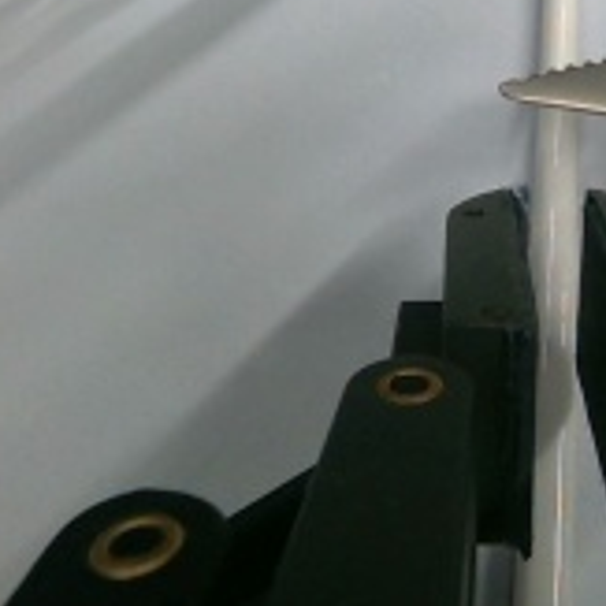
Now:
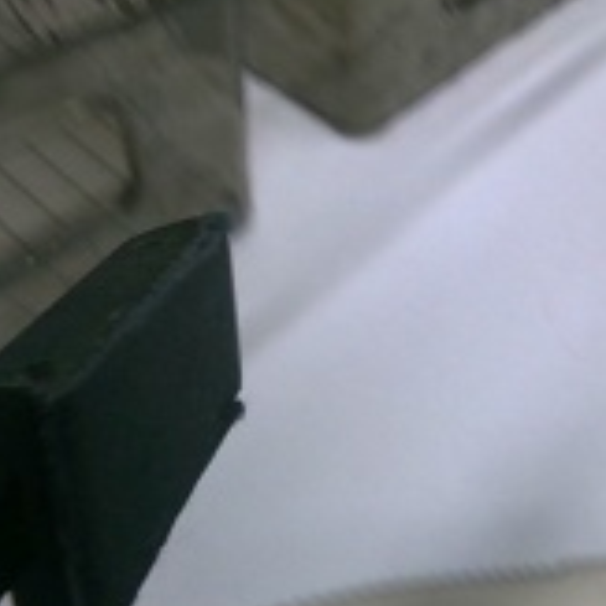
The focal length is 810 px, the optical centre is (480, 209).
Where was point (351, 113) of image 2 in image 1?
out of view
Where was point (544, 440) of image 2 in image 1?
out of view
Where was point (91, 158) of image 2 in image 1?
out of view
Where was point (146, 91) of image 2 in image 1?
out of view
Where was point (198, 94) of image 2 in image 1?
out of view
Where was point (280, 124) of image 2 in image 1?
out of view
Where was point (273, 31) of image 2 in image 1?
out of view
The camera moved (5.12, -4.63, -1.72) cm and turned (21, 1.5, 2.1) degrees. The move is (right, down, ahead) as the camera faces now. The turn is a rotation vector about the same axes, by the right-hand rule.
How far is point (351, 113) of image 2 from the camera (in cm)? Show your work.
Match in image 1: out of view, so can't triangulate
Depth ~ 24.2 cm
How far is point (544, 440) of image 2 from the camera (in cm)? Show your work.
Match in image 1: out of view, so can't triangulate
Depth ~ 19.0 cm
